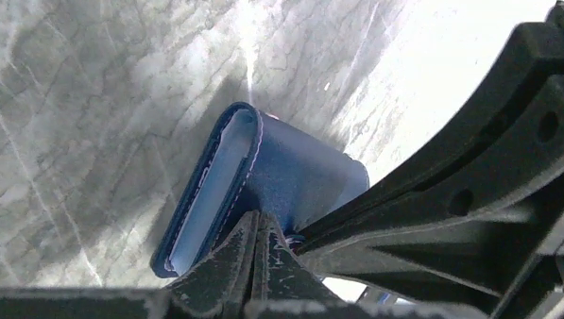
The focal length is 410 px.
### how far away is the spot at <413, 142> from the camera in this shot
roughly 31.4 cm

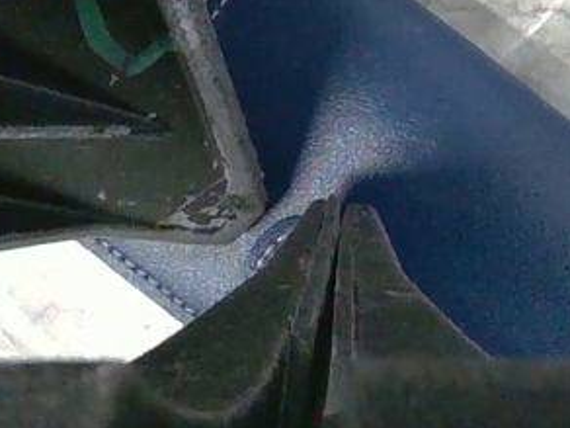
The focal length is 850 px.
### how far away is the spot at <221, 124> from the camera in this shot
roughly 12.5 cm

